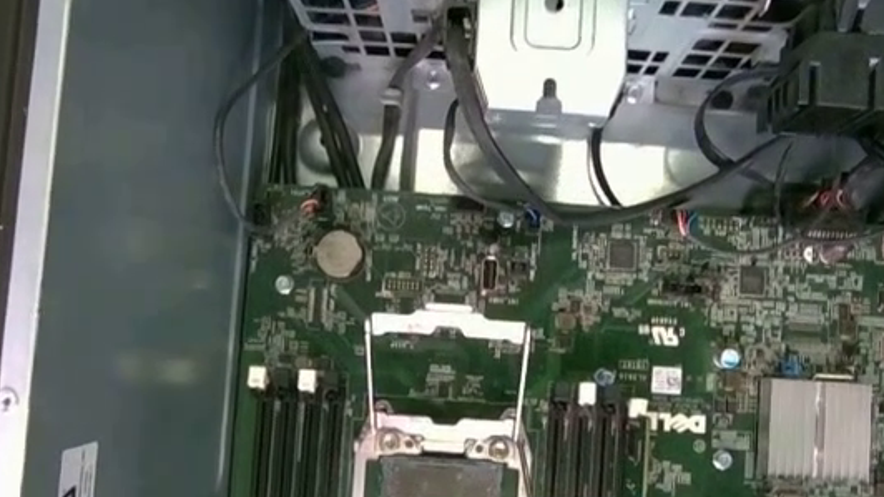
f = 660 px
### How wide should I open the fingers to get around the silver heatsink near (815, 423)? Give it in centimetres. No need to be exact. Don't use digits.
Five centimetres.

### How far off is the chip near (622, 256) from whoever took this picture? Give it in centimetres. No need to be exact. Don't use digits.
Twenty-nine centimetres.

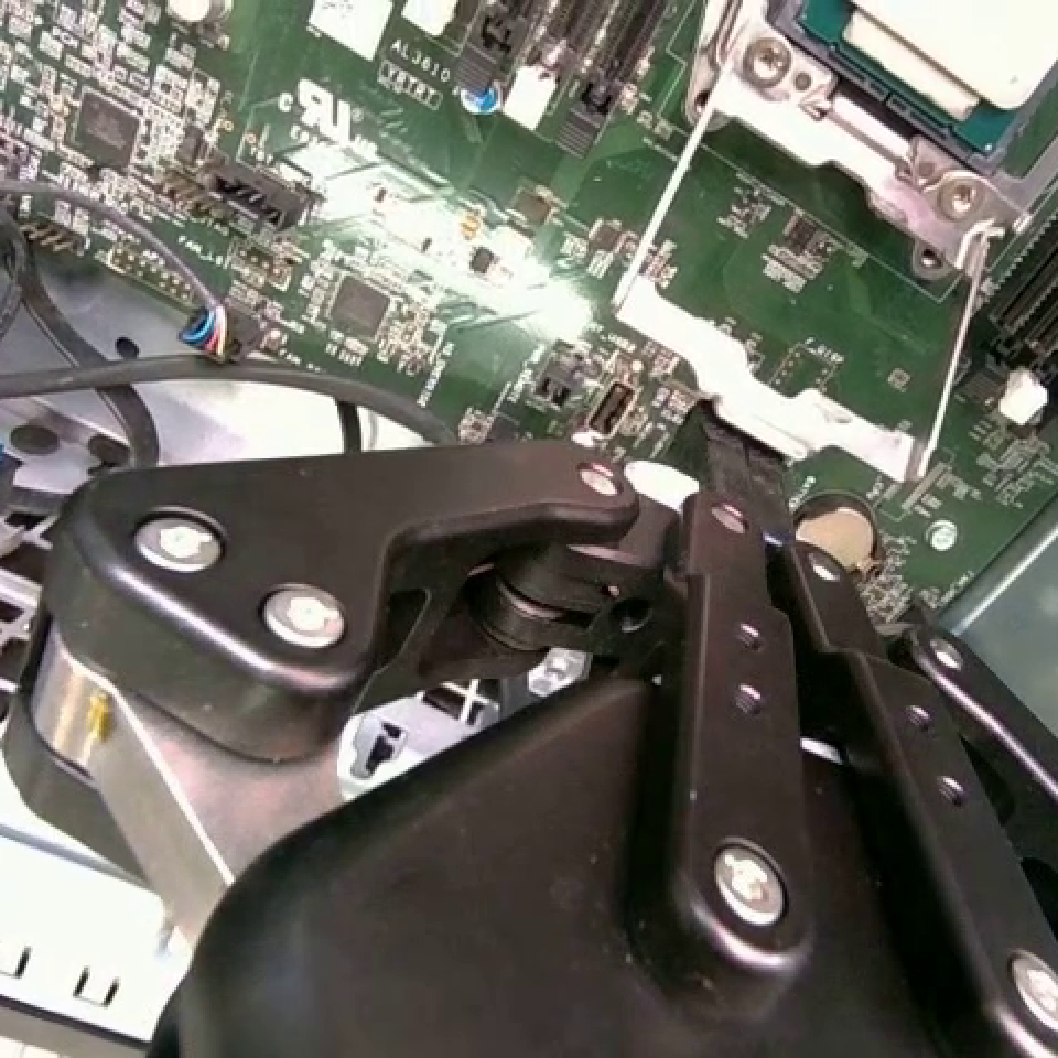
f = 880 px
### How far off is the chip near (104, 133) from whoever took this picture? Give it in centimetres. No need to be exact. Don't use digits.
Eighteen centimetres.

